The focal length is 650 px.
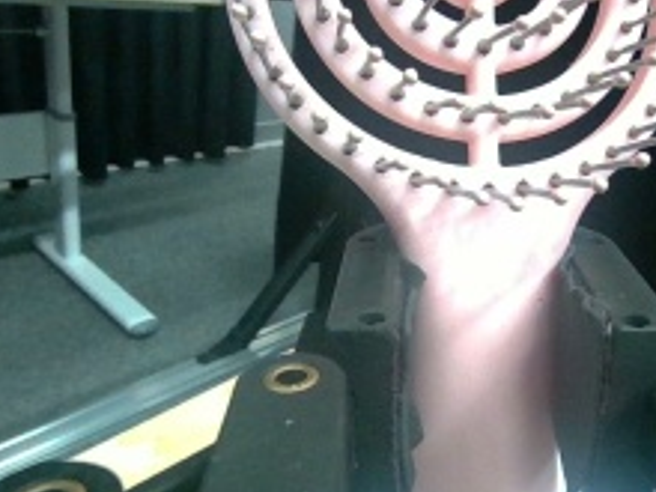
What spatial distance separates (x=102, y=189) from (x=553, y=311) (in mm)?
2284

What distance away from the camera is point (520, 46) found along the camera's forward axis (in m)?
0.09

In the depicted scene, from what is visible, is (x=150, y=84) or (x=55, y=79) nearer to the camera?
(x=55, y=79)

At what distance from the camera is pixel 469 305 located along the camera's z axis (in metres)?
0.09

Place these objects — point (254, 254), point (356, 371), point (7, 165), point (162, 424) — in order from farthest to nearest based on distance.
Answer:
point (254, 254) → point (7, 165) → point (162, 424) → point (356, 371)

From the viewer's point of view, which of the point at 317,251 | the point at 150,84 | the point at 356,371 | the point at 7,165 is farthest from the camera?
the point at 150,84

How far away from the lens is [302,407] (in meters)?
0.07

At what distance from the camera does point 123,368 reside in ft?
4.73

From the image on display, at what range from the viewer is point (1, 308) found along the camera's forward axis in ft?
5.23

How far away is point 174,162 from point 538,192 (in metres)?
2.50

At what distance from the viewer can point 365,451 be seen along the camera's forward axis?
0.08m

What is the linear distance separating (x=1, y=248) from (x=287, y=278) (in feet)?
2.71

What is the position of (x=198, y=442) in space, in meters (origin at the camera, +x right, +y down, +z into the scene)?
(-0.078, 0.121, 0.410)

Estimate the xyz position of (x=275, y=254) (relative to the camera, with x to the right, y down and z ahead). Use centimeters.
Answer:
(-13.6, 2.5, 181.4)

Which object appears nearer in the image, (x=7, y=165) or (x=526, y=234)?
(x=526, y=234)

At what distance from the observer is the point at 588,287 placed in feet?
0.27

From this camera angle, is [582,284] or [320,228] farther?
[320,228]

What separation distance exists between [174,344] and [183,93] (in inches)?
43.18

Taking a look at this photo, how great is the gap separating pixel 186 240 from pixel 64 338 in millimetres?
544

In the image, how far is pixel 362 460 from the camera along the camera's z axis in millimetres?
77

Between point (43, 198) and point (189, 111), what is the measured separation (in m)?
0.57

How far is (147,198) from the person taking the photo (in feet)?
7.27

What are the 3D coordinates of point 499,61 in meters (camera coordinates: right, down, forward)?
(0.024, -0.026, 0.090)
